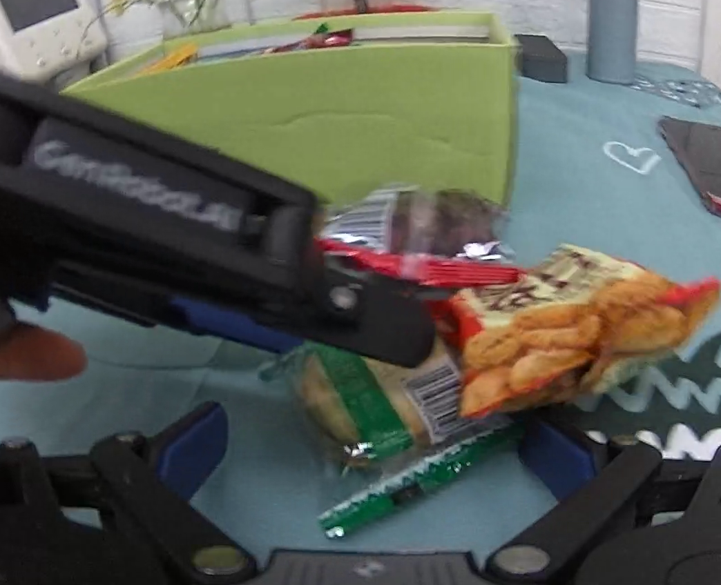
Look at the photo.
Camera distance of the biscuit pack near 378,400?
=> 14.4 centimetres
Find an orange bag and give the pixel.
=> 565,338
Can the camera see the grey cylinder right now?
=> yes
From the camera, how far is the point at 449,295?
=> 17.1 centimetres
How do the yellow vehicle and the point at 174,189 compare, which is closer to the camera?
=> I can't tell, because I don't see any yellow vehicle.
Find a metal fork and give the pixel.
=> No metal fork in view, so I can't say.
